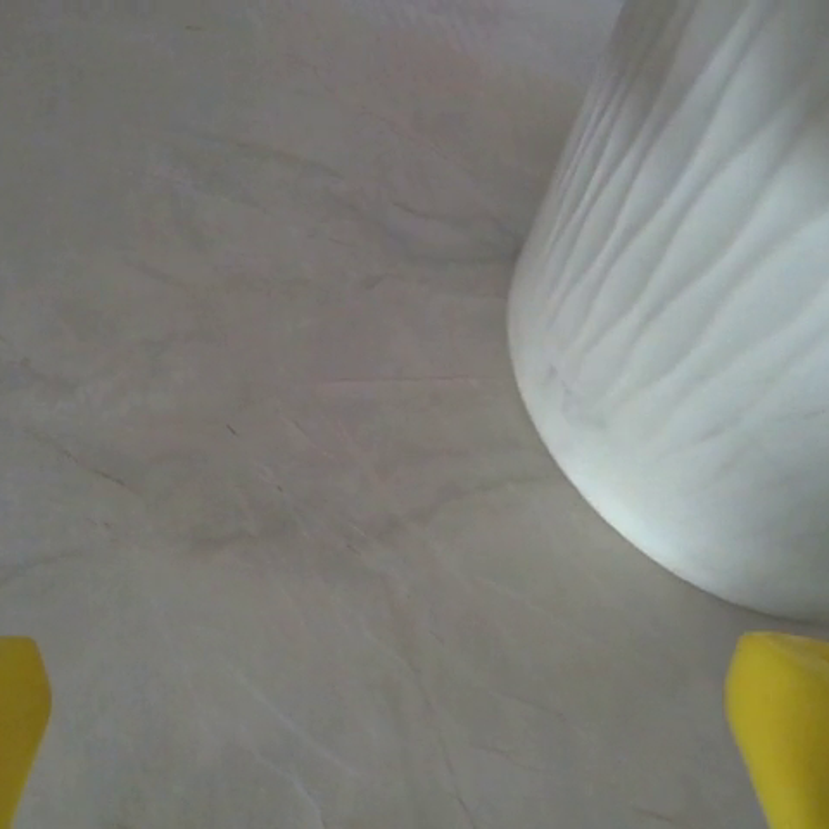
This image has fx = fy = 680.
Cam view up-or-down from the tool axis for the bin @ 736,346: up
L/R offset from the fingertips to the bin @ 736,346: right: 3.4 in
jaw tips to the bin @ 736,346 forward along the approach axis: 3.5 in
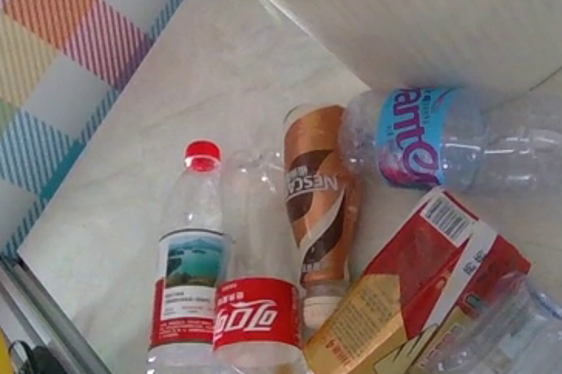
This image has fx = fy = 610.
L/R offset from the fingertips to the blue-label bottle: right: 4.6 in
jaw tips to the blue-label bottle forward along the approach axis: 10.5 in
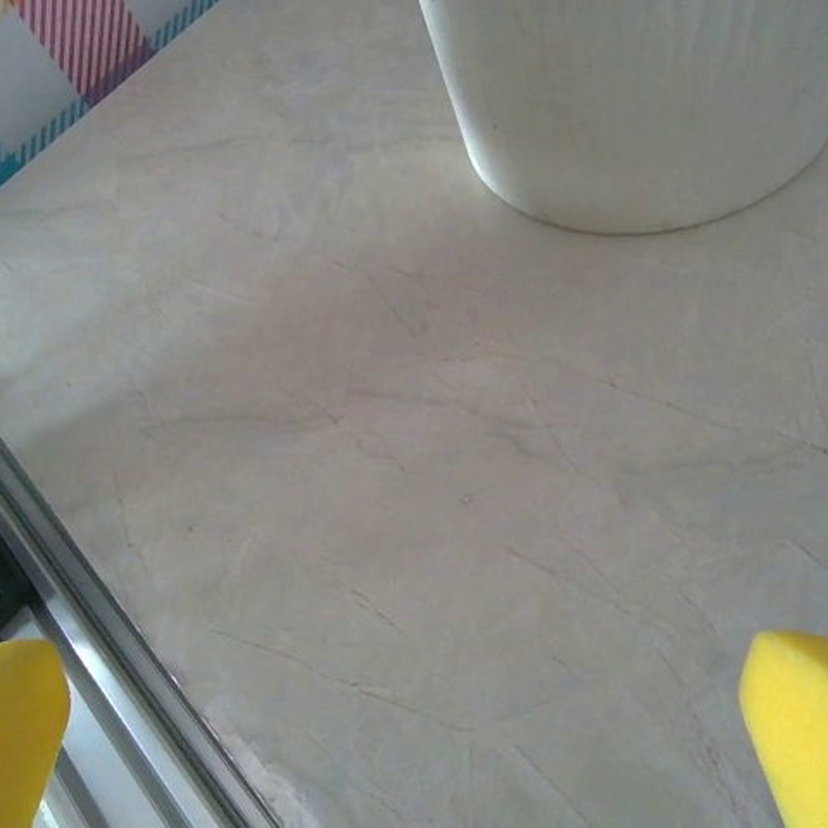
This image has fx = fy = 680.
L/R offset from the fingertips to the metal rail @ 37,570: left: 8.0 in
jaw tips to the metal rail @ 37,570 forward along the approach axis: 9.3 in
